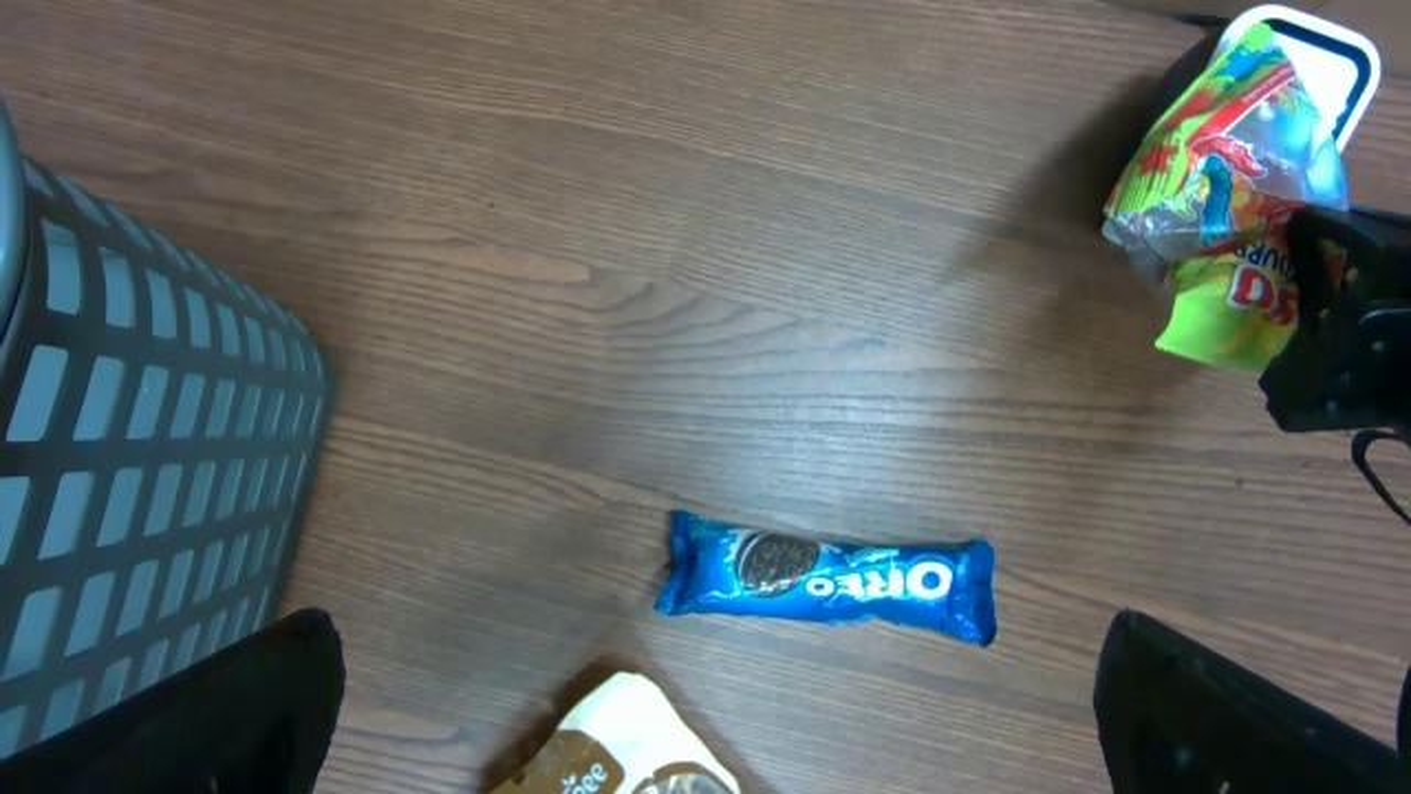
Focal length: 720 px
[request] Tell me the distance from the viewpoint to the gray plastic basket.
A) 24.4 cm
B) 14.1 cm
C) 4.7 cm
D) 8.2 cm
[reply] A
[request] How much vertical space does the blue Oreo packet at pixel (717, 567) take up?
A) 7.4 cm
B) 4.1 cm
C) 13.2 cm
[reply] B
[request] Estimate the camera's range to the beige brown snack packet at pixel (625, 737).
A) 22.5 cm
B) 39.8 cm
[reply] B
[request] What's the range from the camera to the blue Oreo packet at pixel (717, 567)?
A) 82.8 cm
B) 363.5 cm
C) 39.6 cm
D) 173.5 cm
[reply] C
